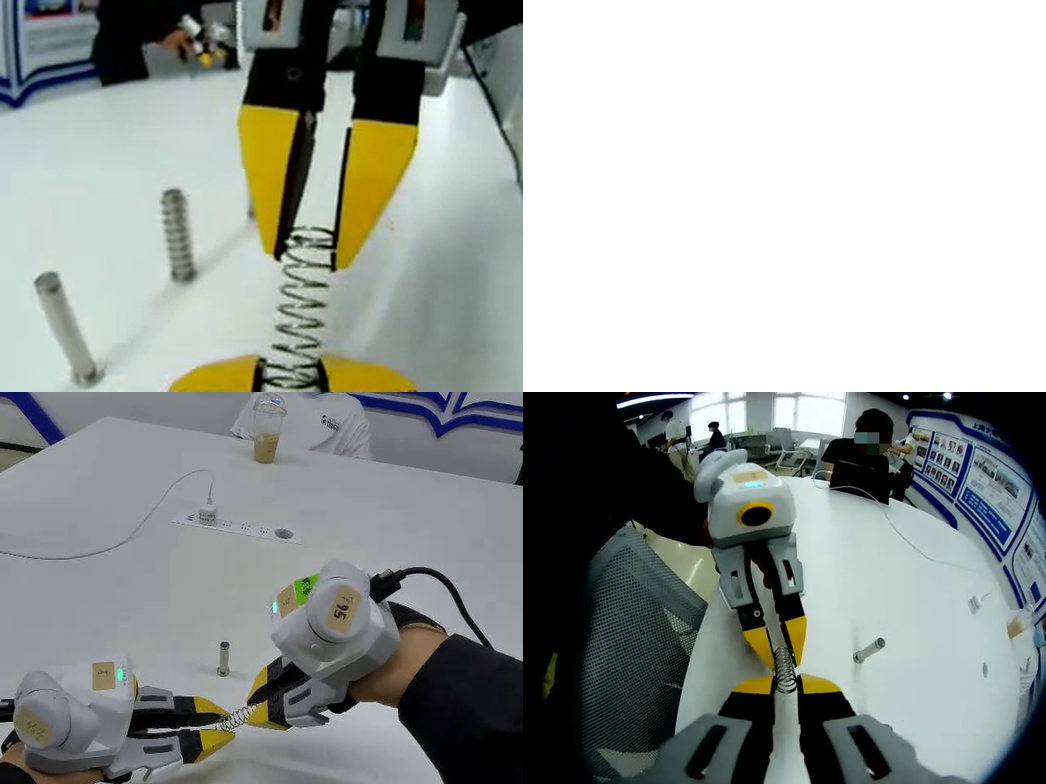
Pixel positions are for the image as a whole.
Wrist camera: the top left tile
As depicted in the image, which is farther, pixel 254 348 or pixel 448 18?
pixel 254 348

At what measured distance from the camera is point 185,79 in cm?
123.1

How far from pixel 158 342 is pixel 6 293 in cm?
12.2

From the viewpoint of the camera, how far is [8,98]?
72.50 inches

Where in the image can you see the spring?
(297, 303)

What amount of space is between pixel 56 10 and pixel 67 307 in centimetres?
249.6

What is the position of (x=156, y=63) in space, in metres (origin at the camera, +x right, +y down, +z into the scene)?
(-0.414, -0.512, 1.379)

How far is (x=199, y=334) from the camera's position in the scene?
7.40 inches

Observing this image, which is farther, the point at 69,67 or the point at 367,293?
the point at 69,67

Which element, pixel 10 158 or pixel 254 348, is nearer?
pixel 254 348

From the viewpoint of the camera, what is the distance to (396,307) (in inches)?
7.87

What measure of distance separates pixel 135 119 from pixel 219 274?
52.6 centimetres

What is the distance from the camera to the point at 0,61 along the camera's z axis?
5.671ft

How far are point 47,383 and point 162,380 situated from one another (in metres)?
0.060

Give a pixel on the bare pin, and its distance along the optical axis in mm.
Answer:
(70, 324), 139 mm

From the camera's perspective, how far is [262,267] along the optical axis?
24.3 cm

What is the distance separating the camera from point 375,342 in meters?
0.177

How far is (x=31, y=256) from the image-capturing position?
0.249m

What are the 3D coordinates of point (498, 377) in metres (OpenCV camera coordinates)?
(0.113, 0.090, 0.143)
